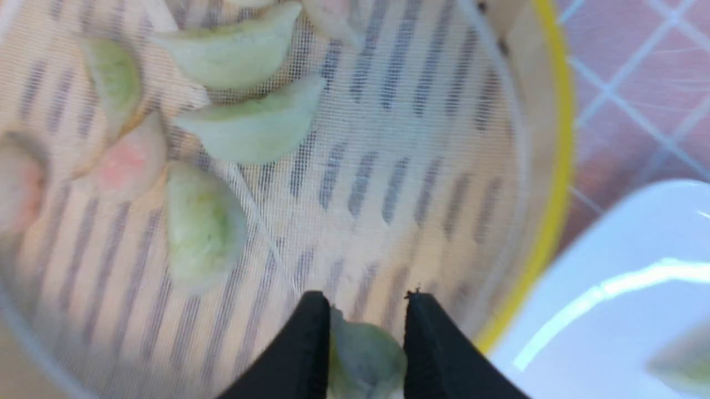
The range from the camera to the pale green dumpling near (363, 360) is 10.3 cm.
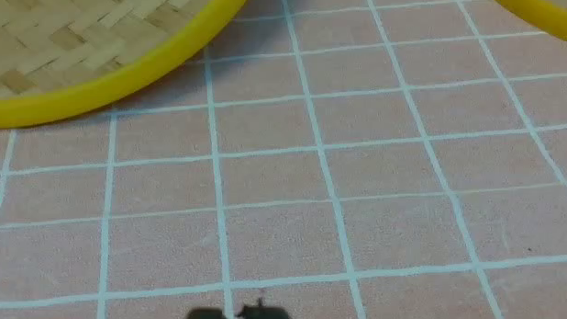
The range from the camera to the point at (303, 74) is 41.3 cm.
